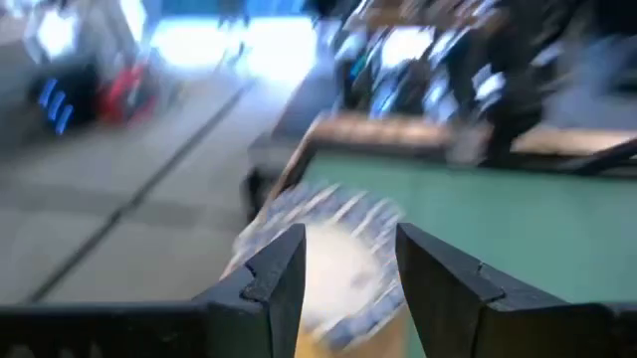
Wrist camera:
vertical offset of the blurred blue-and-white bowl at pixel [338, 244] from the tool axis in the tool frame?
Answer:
It's 14cm down.
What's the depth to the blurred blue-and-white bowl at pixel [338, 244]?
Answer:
Estimated at 37cm.
